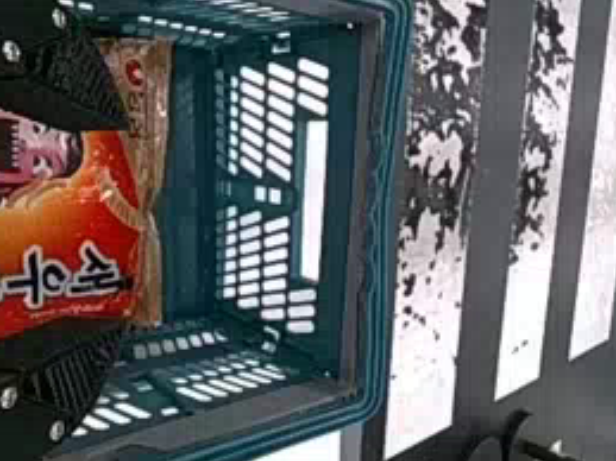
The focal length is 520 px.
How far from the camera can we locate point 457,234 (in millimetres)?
1907

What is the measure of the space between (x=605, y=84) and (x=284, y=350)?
110.13 inches

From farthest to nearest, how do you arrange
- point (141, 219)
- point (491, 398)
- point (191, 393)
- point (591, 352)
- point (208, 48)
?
point (591, 352) → point (491, 398) → point (208, 48) → point (141, 219) → point (191, 393)

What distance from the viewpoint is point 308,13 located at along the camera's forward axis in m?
0.235

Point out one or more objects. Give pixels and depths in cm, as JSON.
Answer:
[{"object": "orange-red snack bag", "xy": [34, 215], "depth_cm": 24.6}]

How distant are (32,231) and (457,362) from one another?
6.572ft

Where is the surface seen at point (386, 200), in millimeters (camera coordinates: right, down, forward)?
(37, -14, 246)

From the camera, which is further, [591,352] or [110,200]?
[591,352]

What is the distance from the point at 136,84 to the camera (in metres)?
0.282

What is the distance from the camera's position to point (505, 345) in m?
2.274

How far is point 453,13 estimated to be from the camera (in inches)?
66.66

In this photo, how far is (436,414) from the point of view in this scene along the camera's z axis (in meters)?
1.995

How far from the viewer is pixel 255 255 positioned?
0.323 metres

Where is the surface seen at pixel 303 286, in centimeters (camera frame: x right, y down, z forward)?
(-0.3, 3.1, 29.1)

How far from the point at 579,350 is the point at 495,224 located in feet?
4.157

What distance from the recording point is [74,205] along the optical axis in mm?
259

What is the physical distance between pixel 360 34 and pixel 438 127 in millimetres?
1568

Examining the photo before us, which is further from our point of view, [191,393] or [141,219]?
[141,219]
